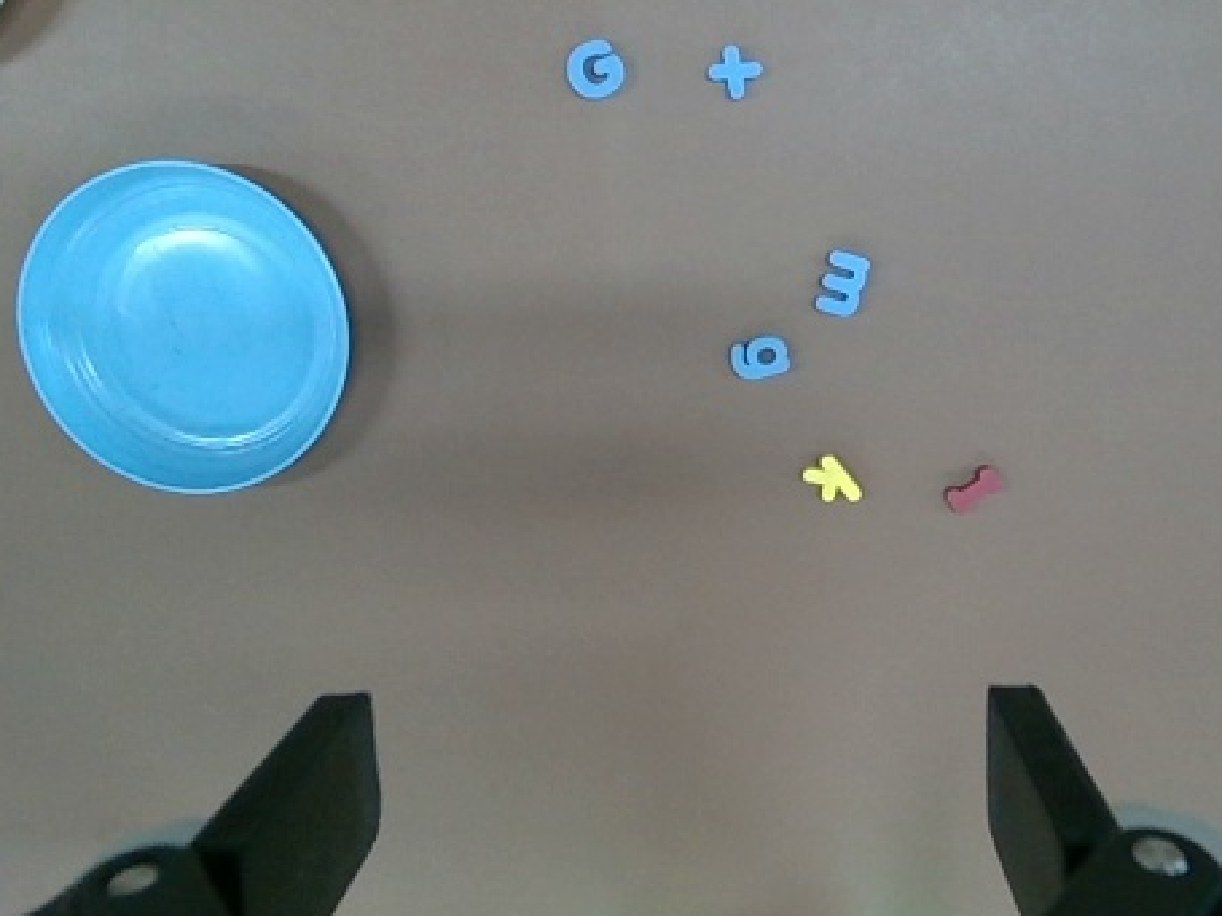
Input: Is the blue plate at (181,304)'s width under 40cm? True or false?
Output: True
